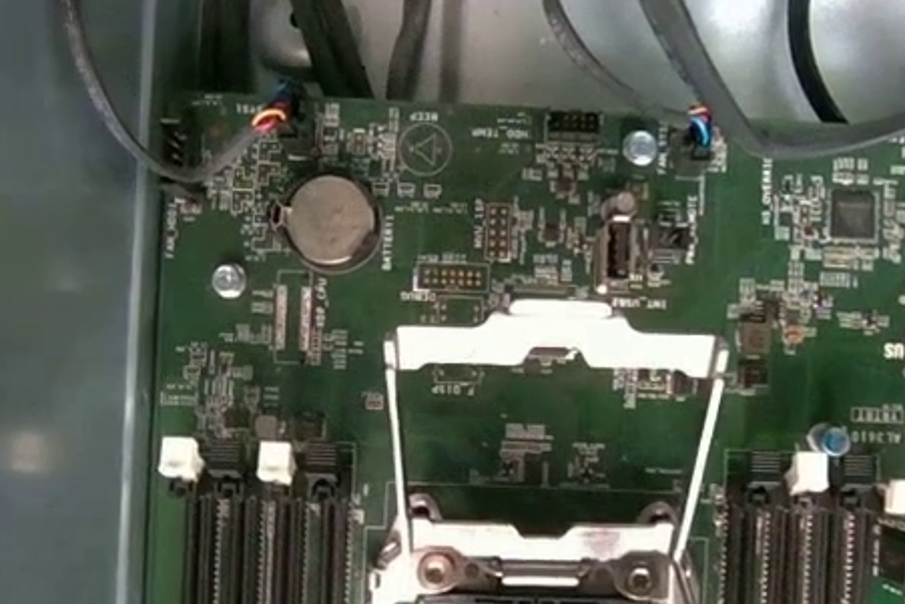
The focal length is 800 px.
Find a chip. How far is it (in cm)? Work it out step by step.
Pixel: (853, 207)
Opposite edges: (852, 189), (852, 239)
Apparent size = 239 - 189 = 50 px
True size: about 1.2 cm
Distance = focal length * true size / apparent size = 800 * 1.2 / 50 = 19.2 cm
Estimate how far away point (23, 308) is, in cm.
13.6
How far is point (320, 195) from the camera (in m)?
0.179
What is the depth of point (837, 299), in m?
0.189
